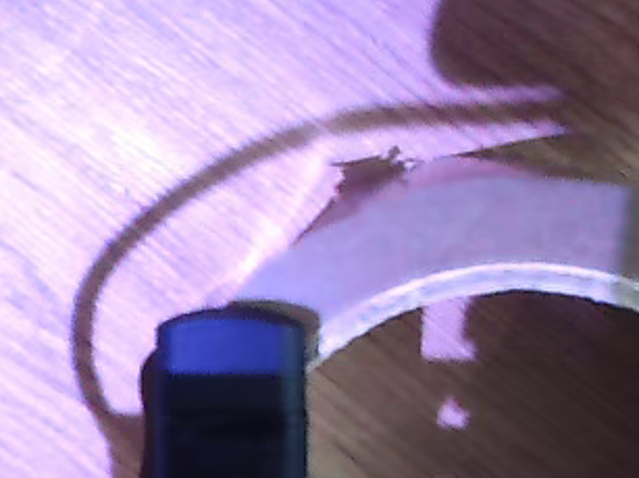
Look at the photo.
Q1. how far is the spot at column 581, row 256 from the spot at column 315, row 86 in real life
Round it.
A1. 6 cm

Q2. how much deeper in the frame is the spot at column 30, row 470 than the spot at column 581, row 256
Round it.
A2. 6 cm

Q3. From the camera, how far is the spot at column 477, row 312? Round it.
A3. 17 cm

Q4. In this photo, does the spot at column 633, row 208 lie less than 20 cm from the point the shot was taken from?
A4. yep

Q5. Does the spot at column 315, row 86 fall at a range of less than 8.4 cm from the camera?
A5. nope

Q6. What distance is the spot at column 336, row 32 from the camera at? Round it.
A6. 17 cm

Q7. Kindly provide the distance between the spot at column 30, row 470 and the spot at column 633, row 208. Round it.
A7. 12 cm

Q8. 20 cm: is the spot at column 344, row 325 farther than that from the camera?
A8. nope

